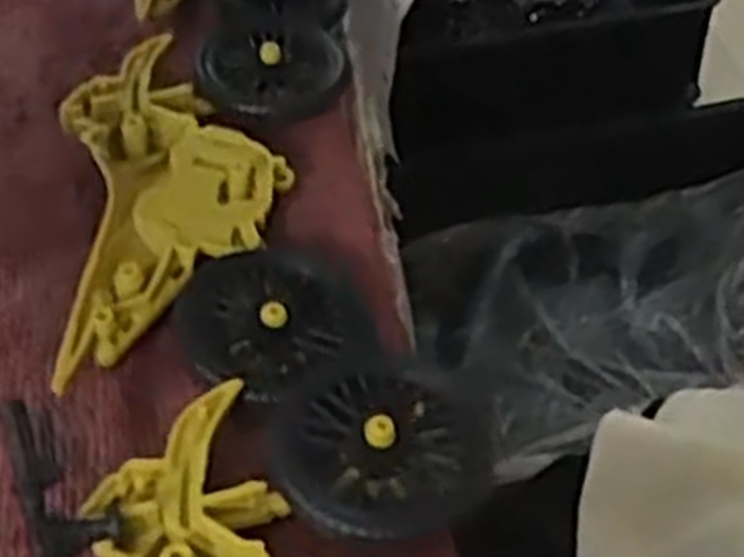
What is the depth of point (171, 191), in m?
0.257
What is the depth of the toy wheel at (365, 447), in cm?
20.7
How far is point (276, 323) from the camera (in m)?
0.230
